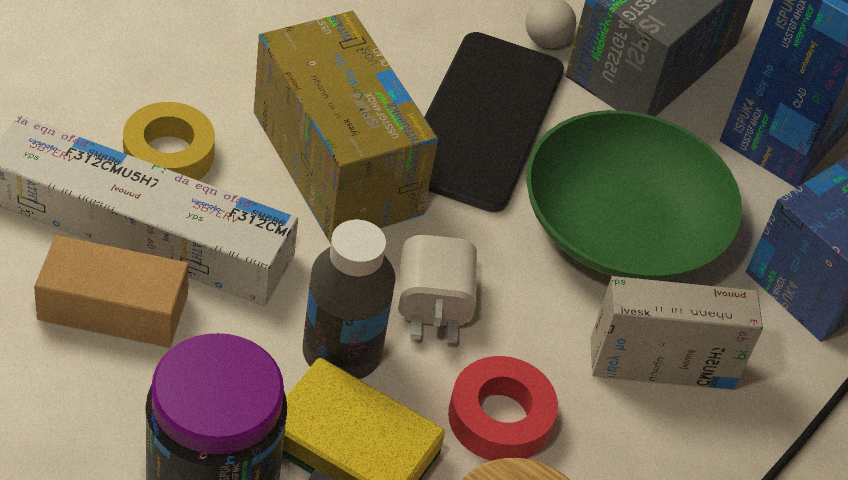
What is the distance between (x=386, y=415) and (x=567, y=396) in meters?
0.120

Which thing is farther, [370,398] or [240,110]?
[240,110]

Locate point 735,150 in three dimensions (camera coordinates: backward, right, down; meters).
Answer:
(-1.128, 0.214, -0.062)

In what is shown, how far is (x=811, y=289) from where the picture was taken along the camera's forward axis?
1015 millimetres

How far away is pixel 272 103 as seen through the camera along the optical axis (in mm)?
1054

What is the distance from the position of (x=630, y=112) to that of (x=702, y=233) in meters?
0.096

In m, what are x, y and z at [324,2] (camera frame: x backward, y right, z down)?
(-1.173, -0.071, -0.170)

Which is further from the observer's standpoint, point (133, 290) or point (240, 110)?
point (240, 110)

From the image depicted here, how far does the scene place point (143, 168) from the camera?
1.002m

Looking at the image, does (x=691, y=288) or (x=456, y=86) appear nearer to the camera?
(x=691, y=288)

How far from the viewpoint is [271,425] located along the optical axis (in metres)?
0.830

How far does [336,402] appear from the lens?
92.5 centimetres

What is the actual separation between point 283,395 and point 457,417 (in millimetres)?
127

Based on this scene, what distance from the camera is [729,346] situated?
0.964 metres

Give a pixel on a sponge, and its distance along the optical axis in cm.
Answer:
(355, 429), 91.5 cm

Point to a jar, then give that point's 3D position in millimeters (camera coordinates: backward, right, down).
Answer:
(215, 412), at (-820, -104, 86)

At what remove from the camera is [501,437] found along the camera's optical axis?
93.1 cm

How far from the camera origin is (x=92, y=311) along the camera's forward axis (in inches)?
37.39

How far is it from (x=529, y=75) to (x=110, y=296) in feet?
1.158
